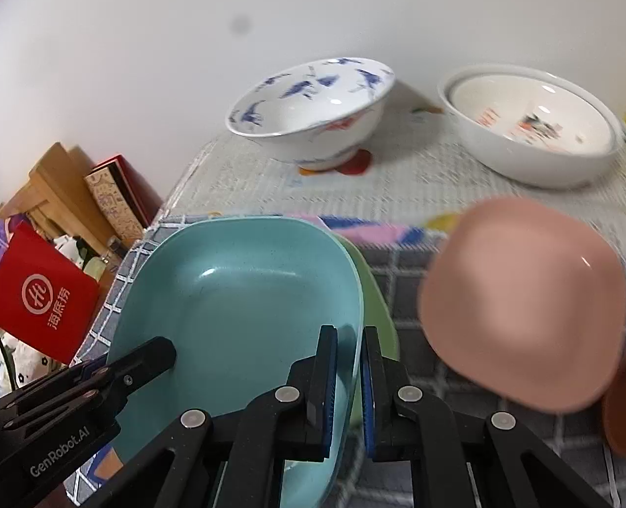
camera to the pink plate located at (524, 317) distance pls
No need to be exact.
0.16 meters.

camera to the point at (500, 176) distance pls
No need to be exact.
0.25 meters.

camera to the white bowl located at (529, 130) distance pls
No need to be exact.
0.26 meters.

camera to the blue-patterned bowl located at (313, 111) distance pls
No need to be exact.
0.36 meters.

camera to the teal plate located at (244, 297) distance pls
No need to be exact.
0.17 meters.

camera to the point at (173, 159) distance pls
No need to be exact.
0.55 meters.

